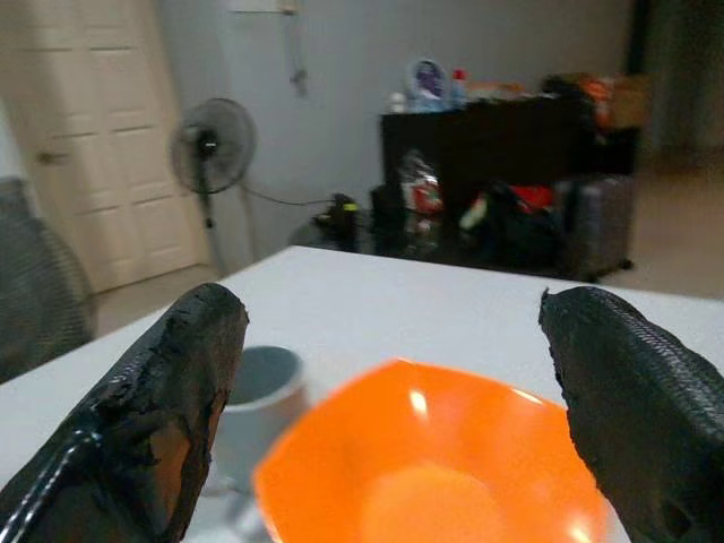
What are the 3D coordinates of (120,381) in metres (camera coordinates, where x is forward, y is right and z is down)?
(0.062, -0.033, 0.016)

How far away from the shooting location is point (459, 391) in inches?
16.00

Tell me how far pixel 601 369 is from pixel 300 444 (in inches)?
11.81

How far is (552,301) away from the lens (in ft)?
0.313

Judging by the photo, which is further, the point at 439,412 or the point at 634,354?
the point at 439,412

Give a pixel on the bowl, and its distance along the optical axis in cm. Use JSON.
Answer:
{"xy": [431, 465], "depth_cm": 37.6}

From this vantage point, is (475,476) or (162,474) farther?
(475,476)

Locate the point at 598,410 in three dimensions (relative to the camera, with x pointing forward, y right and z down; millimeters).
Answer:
(78, 41, 24)

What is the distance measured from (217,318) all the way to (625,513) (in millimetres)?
77

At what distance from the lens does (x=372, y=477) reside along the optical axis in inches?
14.30

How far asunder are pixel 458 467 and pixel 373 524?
0.082 metres

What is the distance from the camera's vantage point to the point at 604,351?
0.249 ft

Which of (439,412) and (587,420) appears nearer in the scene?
(587,420)

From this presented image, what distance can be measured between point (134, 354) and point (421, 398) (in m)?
0.375

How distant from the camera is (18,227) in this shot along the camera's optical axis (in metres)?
0.802

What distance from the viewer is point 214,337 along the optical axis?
3.26 inches

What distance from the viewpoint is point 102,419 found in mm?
58

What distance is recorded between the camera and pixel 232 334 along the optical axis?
93mm
